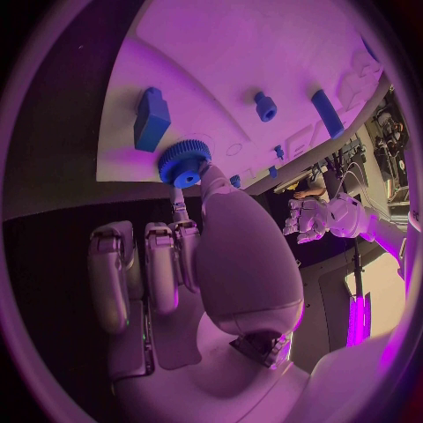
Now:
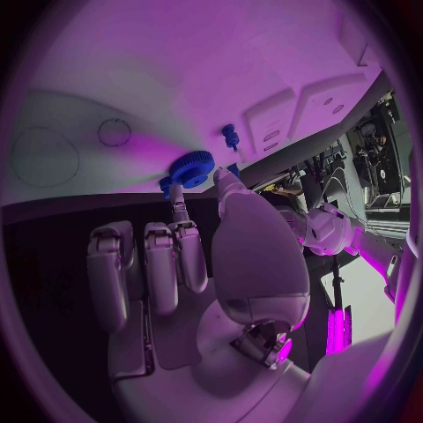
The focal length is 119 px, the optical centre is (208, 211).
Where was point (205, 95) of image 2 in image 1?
[274, 135]
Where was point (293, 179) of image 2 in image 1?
[315, 176]
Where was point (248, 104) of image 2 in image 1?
[289, 135]
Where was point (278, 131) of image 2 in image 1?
[304, 144]
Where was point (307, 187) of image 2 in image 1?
[329, 183]
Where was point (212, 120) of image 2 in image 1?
[272, 144]
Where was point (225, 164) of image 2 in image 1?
[268, 166]
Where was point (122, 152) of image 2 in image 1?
[228, 158]
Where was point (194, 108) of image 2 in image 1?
[268, 140]
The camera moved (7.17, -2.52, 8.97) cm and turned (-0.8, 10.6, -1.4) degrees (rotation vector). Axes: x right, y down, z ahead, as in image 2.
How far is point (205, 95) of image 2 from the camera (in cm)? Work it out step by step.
Same point in image 1: (274, 135)
Lens distortion: too large to triangulate
Depth by eye ≈ 6.6 cm
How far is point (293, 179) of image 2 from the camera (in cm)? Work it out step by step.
Same point in image 1: (315, 176)
Lens distortion: too large to triangulate
Depth by eye ≈ 118.2 cm
